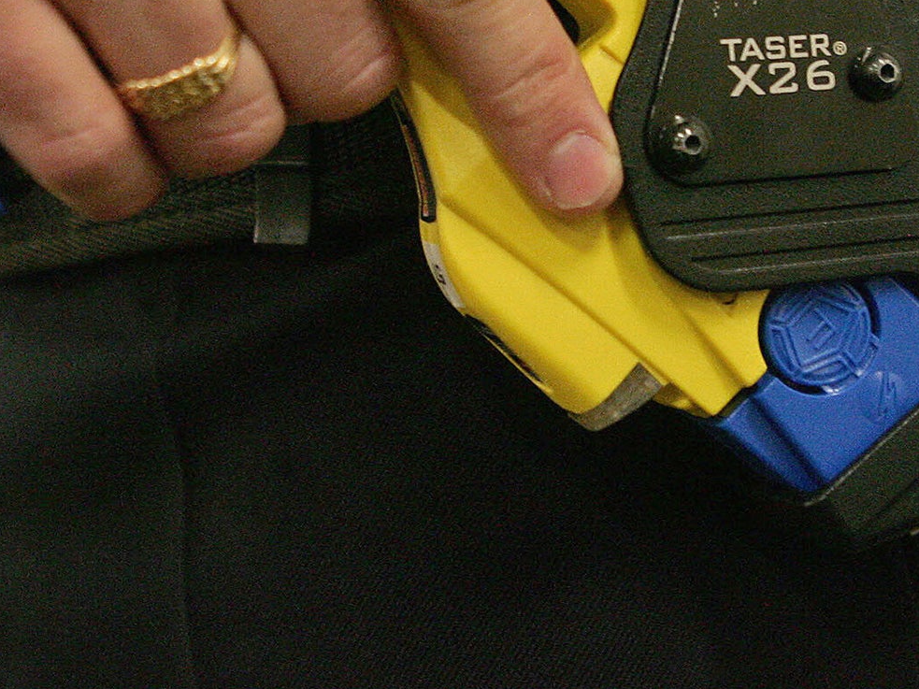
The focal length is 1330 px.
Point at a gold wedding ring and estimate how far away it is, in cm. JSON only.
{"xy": [182, 84], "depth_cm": 19.8}
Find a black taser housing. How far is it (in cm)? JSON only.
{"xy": [851, 18], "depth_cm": 24.0}
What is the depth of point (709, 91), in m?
0.23
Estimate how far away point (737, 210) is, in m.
0.23
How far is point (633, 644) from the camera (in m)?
0.24
